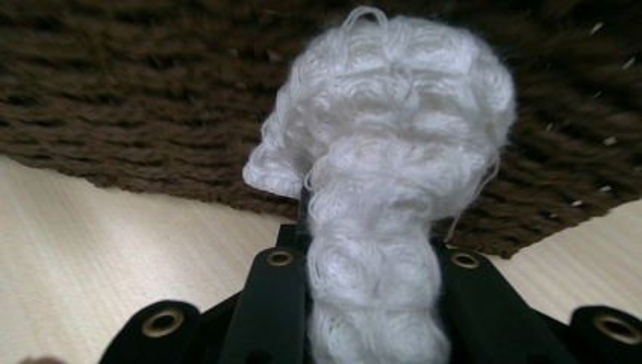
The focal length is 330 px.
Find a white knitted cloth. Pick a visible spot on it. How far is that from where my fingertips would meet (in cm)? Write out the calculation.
Where the fingertips would meet: at (346, 201), depth ≈ 11.2 cm
White knitted cloth: at (386, 125), depth ≈ 6.5 cm
Ahead = object depth - fingertip depth = 6.5 - 11.2 = -4.7 cm
Right of the fingertips ≈ 0.4 cm
Down from the fingertips ≈ -1.8 cm
Distance = sqrt(ahead^2 + right^2 + down^2) = sqrt((-4.7)^2 + 0.4^2 + (-1.8)^2) = 5.0 cm
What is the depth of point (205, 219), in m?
0.149
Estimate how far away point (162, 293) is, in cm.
13.5
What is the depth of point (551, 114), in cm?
6.3
